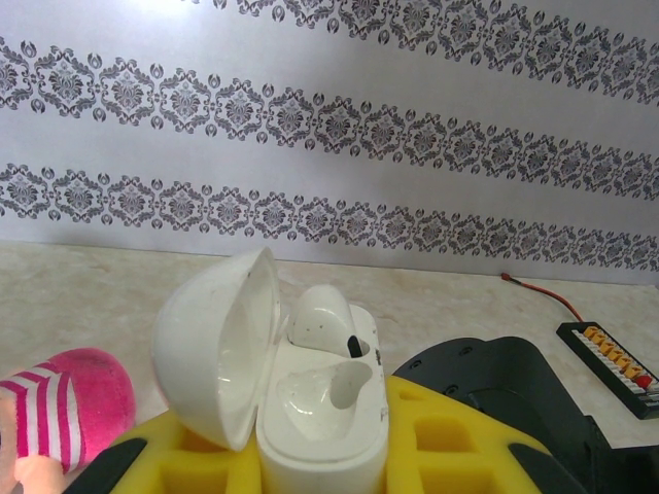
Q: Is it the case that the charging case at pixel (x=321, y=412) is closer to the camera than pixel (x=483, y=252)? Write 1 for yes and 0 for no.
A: 1
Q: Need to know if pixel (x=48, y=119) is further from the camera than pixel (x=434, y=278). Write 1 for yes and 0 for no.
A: 0
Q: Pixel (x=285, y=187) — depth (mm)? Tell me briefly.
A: Pixel (x=285, y=187) sits about 534 millimeters away.
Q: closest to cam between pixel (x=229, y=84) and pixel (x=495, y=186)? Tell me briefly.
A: I'd say pixel (x=229, y=84).
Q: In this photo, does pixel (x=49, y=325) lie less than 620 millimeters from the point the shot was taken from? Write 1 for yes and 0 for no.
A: 1
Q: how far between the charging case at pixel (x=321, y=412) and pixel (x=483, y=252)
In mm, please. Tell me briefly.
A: Estimated: 643 millimeters.
